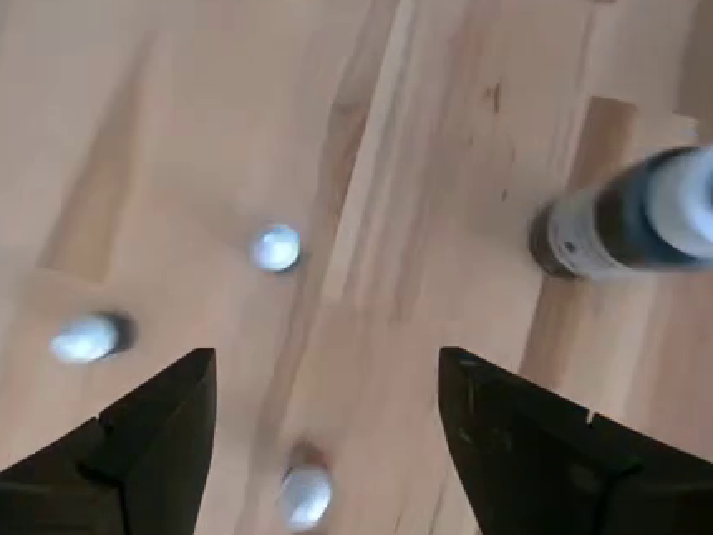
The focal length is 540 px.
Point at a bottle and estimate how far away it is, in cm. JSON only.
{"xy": [698, 209], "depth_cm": 12.8}
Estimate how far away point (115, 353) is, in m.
0.24
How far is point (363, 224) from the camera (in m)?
0.23
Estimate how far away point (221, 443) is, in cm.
23.1
